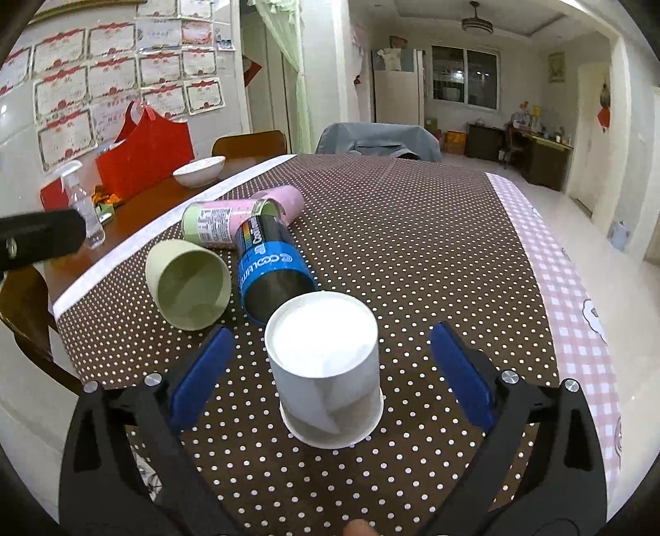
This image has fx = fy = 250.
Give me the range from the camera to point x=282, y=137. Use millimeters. around 1012 mm
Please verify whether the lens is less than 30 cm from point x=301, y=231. no
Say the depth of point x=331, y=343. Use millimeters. around 106 mm
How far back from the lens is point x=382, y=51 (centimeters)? around 298.2 cm
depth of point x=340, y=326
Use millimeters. around 112 mm
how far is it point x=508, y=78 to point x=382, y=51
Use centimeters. around 240.3 cm
